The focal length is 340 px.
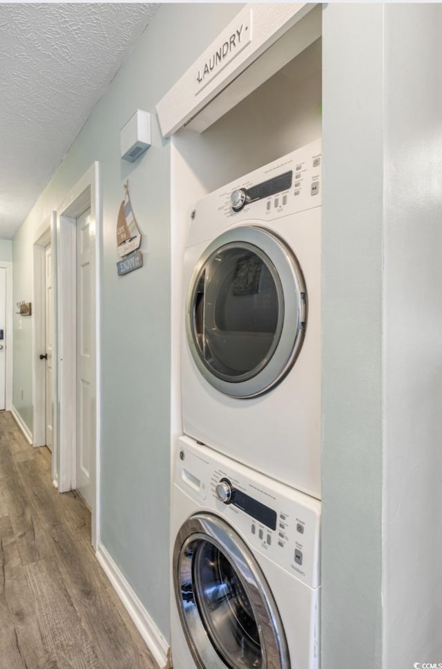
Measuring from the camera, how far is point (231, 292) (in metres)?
1.01

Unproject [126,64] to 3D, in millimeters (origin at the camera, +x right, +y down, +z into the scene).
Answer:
(-432, -1224, 1554)

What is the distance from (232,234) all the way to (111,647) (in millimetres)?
1642

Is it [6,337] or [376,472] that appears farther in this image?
[6,337]

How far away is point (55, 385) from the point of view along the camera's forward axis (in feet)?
8.75

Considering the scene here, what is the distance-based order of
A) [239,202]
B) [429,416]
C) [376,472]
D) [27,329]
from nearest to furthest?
[376,472]
[429,416]
[239,202]
[27,329]

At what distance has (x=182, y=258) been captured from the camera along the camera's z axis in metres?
1.26

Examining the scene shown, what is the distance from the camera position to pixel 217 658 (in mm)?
1058

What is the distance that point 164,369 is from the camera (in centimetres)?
130

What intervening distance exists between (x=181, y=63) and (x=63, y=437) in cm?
244

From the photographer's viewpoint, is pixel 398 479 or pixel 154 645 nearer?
pixel 398 479

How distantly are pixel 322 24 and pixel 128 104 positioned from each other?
3.50 ft

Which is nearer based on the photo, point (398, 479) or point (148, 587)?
point (398, 479)

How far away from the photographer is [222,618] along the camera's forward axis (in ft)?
3.63

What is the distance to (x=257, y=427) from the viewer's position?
92cm

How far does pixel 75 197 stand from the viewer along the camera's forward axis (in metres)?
2.18

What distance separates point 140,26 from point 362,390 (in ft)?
5.36

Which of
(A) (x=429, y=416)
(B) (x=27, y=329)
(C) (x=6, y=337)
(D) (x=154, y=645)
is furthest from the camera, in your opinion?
(C) (x=6, y=337)

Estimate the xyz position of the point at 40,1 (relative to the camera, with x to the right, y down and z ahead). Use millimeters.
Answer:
(-625, -1152, 1183)

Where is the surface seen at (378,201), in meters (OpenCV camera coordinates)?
(0.30, -0.25, 0.64)

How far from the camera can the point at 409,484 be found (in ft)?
2.37

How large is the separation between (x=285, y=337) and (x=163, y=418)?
698mm

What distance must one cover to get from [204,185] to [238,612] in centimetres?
150
